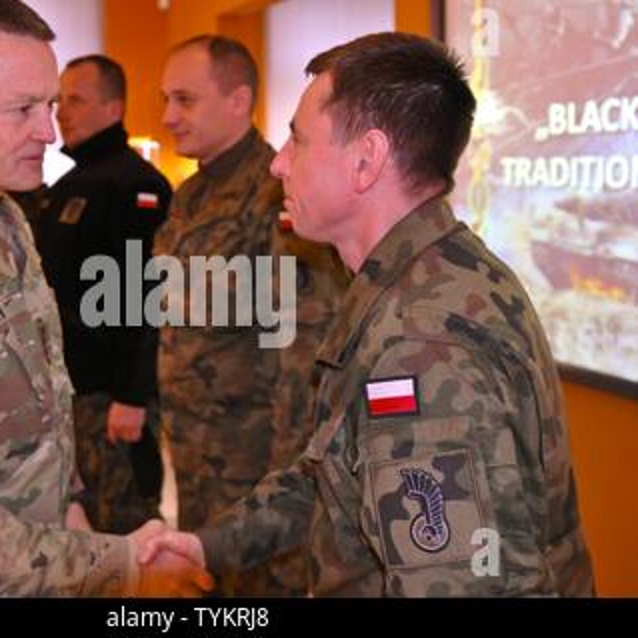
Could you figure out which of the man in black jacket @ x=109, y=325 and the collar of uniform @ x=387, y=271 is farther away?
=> The man in black jacket is further.
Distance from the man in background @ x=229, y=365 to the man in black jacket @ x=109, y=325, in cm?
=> 60.6 cm
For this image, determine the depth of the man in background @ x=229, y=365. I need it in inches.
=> The depth is 117.3 in.
